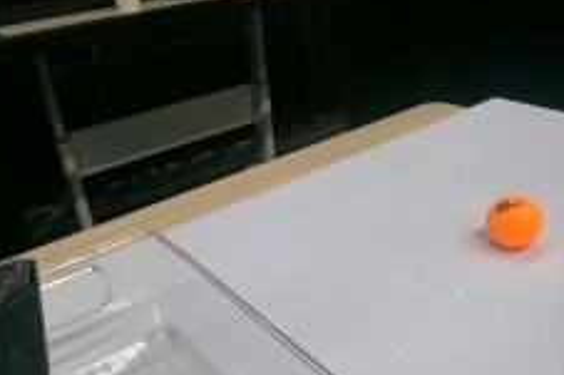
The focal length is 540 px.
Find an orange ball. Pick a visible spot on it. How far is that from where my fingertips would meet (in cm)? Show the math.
Where the fingertips would meet: at (307, 279), depth ≈ 11.4 cm
Orange ball: at (515, 212), depth ≈ 39.9 cm
Forward = object depth - fingertip depth = 39.9 - 11.4 = 28.5 cm
Right of the fingertips ≈ 17.9 cm
Down from the fingertips ≈ -3.1 cm
Total distance = sqrt(forward^2 + right^2 + down^2) = sqrt(28.5^2 + 17.9^2 + (-3.1)^2) = 33.8 cm
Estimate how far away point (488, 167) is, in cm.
54.5
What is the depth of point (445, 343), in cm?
34.0
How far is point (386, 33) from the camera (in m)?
1.491
